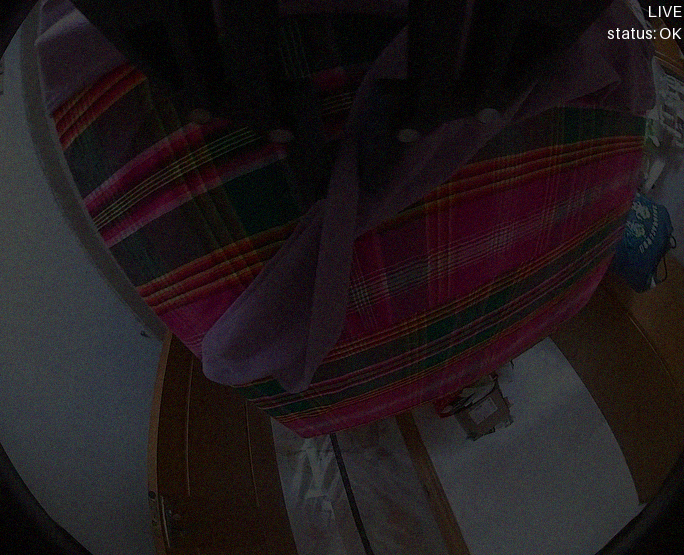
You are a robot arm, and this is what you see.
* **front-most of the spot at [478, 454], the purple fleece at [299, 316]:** the purple fleece at [299, 316]
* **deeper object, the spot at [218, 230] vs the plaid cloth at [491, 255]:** the plaid cloth at [491, 255]
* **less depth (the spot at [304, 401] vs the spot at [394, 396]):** the spot at [304, 401]
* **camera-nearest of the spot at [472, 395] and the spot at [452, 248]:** the spot at [452, 248]
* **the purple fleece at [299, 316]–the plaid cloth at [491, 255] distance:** 18 centimetres
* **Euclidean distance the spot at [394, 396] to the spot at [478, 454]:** 101 centimetres
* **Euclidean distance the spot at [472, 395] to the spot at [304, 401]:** 96 centimetres
